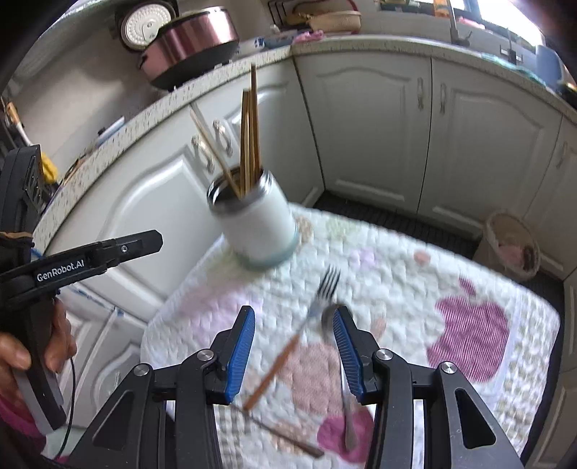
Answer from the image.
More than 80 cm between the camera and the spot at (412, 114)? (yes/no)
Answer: No
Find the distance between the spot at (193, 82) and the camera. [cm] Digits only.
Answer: 33.5
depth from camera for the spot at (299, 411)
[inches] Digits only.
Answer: 8.2
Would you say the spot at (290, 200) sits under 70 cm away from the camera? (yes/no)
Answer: No
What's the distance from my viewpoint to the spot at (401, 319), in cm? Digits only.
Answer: 23.7
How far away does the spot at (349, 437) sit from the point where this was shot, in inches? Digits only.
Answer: 6.9
